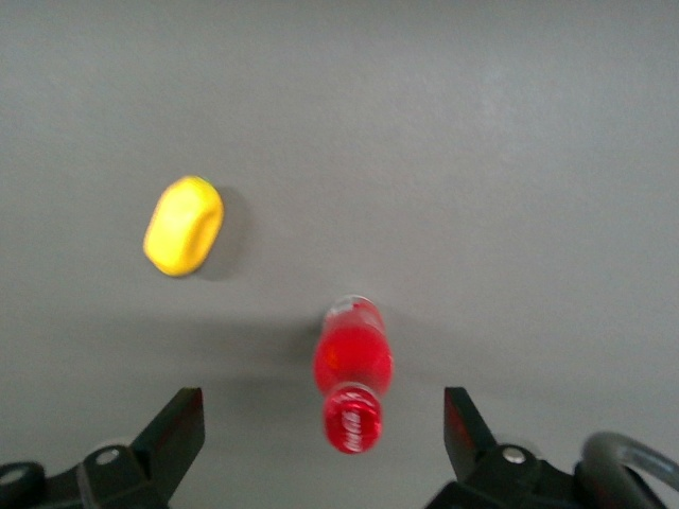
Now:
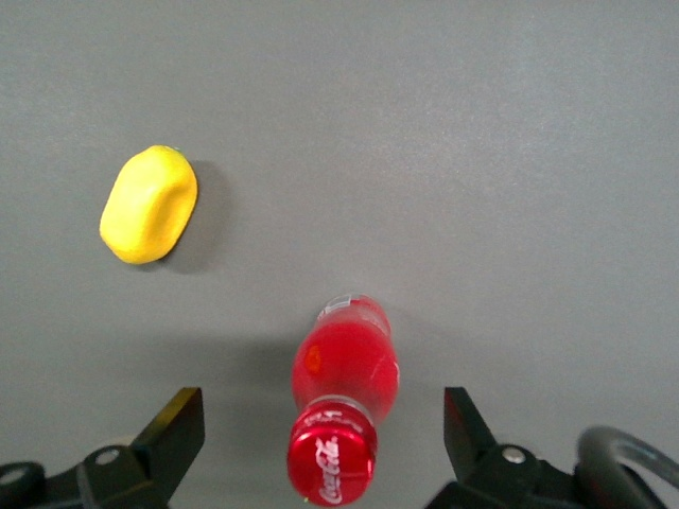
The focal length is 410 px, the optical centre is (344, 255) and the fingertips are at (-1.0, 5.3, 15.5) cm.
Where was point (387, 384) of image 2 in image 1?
[385, 372]
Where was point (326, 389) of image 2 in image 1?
[344, 378]
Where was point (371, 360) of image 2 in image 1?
[373, 356]
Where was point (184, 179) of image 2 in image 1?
[213, 205]
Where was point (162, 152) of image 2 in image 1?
[196, 183]
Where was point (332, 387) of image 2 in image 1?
[348, 376]
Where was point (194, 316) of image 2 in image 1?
[221, 315]
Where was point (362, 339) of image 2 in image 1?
[366, 341]
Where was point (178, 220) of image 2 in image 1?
[208, 237]
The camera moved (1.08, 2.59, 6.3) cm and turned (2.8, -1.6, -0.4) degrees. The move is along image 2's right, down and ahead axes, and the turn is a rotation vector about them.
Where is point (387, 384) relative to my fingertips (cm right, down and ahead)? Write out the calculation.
Match in image 1: (385, 372)
Lens distortion: small
With the camera's turn undone = (385, 372) rotated by (-2.8, 1.6, 0.4) degrees = (396, 395)
Parallax in y = 395 - 384 = 11 px
Pixels from centre = 395 - 255 = 140 px
Depth = (focal length * move down - pixels from centre * move ahead) / parallax = (410 * 2.59 - 140 * 6.3) / 11 = (1061.9 - 882) / 11 = 179.9 / 11 = 16.4 cm
Right of the camera = (x - centre x) * depth / focal length = (387 - 344) * 16.4 / 410 = 1.7 cm
Down from the camera = (y - centre y) * depth / focal length = (384 - 255) * 16.4 / 410 = 5.2 cm
Offset = (right, down, depth) - fingertips = (1.7, 5.2, 16.4) - (-1.0, 5.3, 15.5) = (2.7, -0.1, 0.9) cm
Would the fingertips close on that exact spot? maybe
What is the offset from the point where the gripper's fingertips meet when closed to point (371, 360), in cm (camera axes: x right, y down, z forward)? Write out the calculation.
Match in image 1: (373, 356)
Lens distortion: small
With the camera's turn undone = (373, 356) rotated by (-2.8, 1.6, 0.4) degrees = (384, 378)
Parallax in y = 378 - 360 = 18 px
Pixels from centre = 378 - 255 = 123 px
Depth = (focal length * move down - pixels from centre * move ahead) / parallax = (410 * 2.59 - 123 * 6.3) / 18 = (1061.9 - 774.9) / 18 = 287 / 18 = 15.9 cm
Right of the camera = (x - centre x) * depth / focal length = (371 - 344) * 15.9 / 410 = 1.0 cm
Down from the camera = (y - centre y) * depth / focal length = (360 - 255) * 15.9 / 410 = 4.1 cm
Offset = (right, down, depth) - fingertips = (1.0, 4.1, 15.9) - (-1.0, 5.3, 15.5) = (2.0, -1.2, 0.4) cm
Would the fingertips close on that exact spot? maybe
